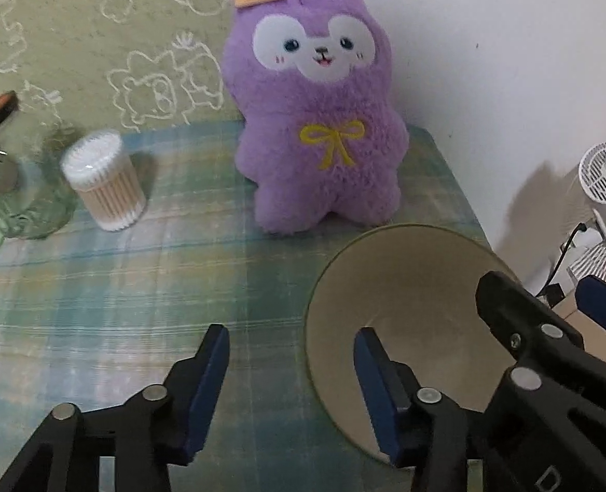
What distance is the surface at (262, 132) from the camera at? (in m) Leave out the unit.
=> 0.210
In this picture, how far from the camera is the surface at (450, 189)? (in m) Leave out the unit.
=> 0.285
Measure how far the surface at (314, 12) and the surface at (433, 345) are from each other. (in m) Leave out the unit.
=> 0.241
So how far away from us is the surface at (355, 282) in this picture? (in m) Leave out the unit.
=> 0.156
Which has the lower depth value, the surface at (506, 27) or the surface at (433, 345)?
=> surface at (433, 345)
